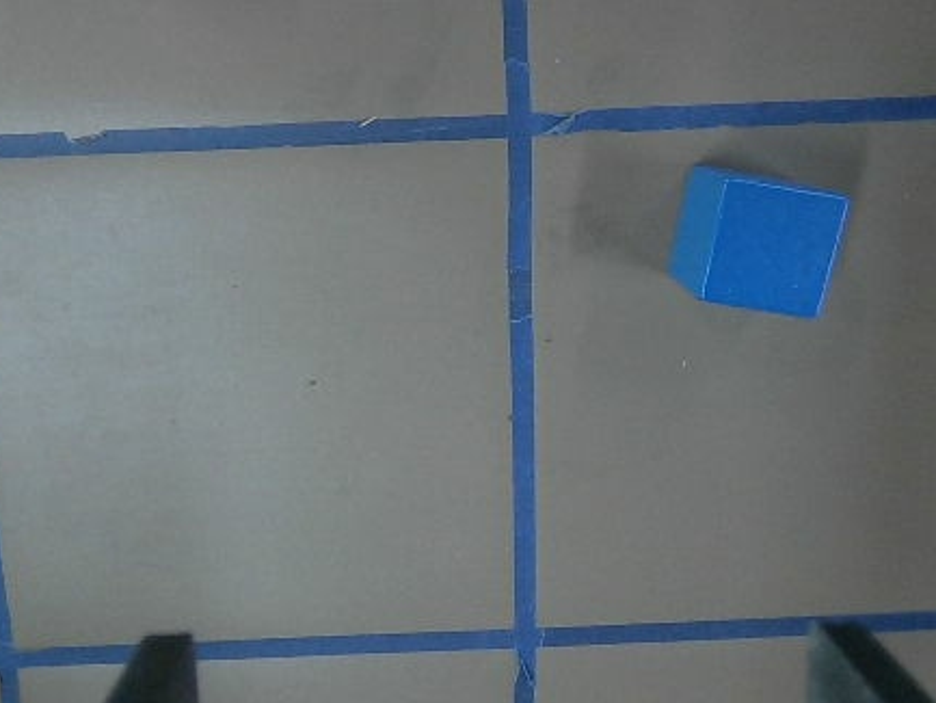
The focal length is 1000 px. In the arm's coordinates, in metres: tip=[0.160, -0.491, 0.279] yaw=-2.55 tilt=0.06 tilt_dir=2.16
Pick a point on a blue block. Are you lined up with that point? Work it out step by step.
Blue block: at (755, 245)
Going straight down, the gripper lands at: (451, 323)
Error right in the picture: about 0.115 m
Error up in the picture: about 0.038 m
Picture right, in the arm's axes = (cos(yaw), sin(yaw)) = (cos(-2.55), sin(-2.55)) = (-0.830, -0.558)
Picture up, in the arm's axes = (-sin(yaw), cos(yaw)) = (0.558, -0.830)
Move = error right * picture right + error up * picture up = 0.115 * (-0.830, -0.558) + 0.038 * (0.558, -0.830) = (-0.074, -0.096) m
Target = tip + move = (0.160, -0.491) + (-0.074, -0.096) = (0.086, -0.587) m
Length of the move = sqrt((-0.074)^2 + (-0.096)^2) = 0.121 m
Lined up (within 0.02 m)? 0.121 >= 0.02, so no
